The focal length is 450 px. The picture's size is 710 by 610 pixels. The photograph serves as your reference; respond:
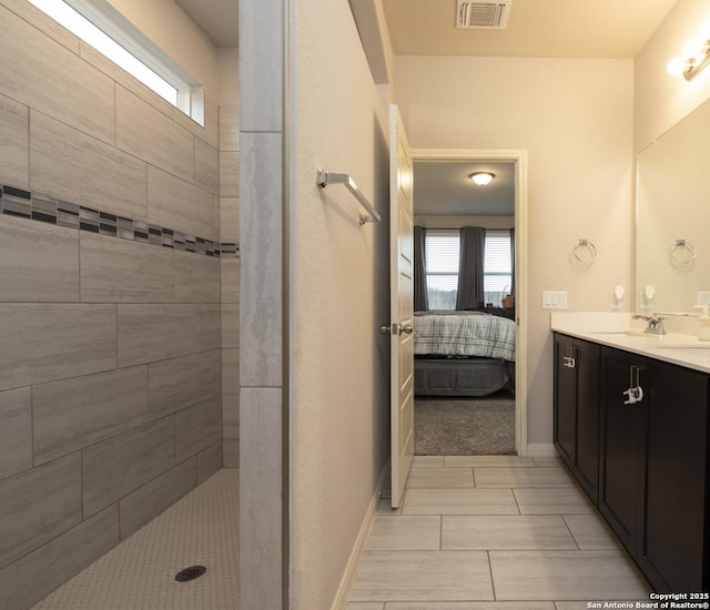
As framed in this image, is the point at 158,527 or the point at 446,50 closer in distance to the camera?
the point at 158,527

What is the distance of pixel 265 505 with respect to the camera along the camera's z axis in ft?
3.25

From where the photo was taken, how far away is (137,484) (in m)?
2.01

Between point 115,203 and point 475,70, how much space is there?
7.87 feet

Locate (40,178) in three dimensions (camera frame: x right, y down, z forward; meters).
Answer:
(-1.10, -0.44, 1.56)

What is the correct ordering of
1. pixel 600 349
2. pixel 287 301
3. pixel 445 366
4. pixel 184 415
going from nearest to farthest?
pixel 287 301, pixel 600 349, pixel 184 415, pixel 445 366

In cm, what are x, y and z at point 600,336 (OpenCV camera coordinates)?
(123, 16, 223)

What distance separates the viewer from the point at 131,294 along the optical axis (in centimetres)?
200

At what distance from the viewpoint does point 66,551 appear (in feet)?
5.34

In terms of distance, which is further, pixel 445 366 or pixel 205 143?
pixel 445 366

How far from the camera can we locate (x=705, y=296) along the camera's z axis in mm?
2152

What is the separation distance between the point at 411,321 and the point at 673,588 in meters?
1.63

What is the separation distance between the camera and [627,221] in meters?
2.94

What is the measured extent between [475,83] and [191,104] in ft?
5.97

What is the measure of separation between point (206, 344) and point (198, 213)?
737 millimetres

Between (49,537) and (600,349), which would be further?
(600,349)

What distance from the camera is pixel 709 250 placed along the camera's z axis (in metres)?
2.12

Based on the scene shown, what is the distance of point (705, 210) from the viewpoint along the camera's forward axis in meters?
2.16

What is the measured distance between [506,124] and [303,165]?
93.8 inches

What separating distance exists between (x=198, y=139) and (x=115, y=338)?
1.21 metres

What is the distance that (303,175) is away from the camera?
3.51ft

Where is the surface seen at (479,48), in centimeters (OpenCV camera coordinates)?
(80, -165, 287)

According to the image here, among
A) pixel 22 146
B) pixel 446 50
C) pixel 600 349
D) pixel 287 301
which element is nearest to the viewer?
pixel 287 301
